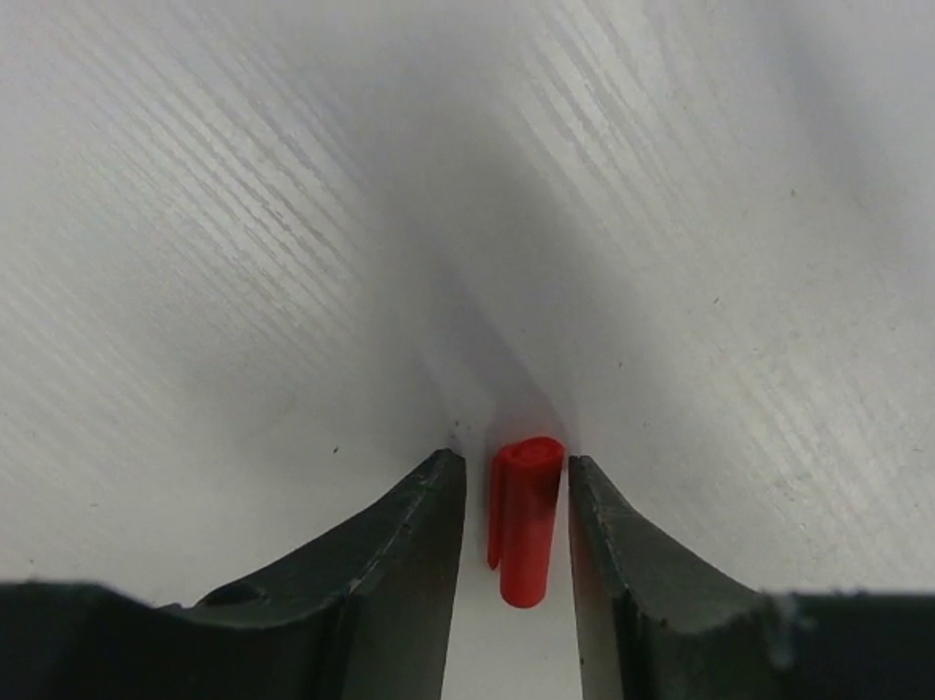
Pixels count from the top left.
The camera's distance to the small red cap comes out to 15 centimeters.
